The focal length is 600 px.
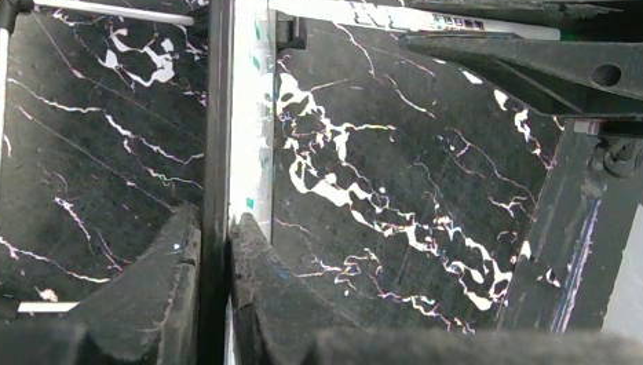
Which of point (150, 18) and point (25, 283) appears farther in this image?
point (150, 18)

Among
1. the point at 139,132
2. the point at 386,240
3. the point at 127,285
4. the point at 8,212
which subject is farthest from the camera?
the point at 386,240

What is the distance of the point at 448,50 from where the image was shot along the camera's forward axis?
25.6cm

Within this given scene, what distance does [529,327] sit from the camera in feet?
1.641

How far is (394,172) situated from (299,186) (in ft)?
0.256

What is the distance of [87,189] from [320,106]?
15.6cm

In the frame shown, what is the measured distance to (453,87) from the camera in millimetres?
453

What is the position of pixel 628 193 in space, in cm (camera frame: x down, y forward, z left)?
(0.9, 58.5, -27.2)

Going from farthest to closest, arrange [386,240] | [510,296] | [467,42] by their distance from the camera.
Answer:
[510,296], [386,240], [467,42]

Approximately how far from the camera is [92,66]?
293 mm

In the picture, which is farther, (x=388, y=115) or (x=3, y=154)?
(x=388, y=115)

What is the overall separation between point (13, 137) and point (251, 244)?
0.690 ft

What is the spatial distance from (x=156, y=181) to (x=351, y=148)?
13.7 cm

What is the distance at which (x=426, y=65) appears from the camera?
436 millimetres

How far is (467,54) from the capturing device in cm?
25.2

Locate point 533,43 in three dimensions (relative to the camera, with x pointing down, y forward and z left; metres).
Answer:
(-0.053, 0.237, -0.079)

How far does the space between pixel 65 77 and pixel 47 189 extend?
0.058 metres

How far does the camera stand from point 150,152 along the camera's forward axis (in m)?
0.313

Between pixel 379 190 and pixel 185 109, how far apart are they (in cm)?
14.8

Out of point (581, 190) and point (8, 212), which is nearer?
point (8, 212)

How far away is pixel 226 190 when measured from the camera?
126 mm

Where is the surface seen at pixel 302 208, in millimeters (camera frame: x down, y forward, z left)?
(16, 372, 13)

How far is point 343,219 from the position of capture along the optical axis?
0.391m
